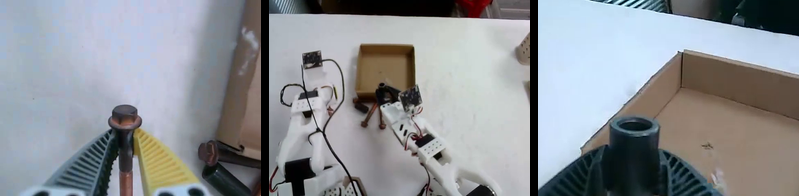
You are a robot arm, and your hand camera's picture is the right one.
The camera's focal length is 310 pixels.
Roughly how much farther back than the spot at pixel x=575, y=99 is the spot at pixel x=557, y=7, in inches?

Along the optical axis, the spot at pixel x=557, y=7 is offset behind the spot at pixel x=575, y=99 by 6.6 in.

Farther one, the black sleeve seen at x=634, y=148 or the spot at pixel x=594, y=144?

From the camera's viewpoint, the farther of the black sleeve seen at x=634, y=148 and the spot at pixel x=594, y=144 is the spot at pixel x=594, y=144.

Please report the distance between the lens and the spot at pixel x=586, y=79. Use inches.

By my estimate, the spot at pixel x=586, y=79 is 12.8 in from the camera.

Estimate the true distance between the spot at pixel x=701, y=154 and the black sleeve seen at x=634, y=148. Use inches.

In the real scene, the spot at pixel x=701, y=154 and the black sleeve seen at x=634, y=148 are separated by 5.6 in, point to point.

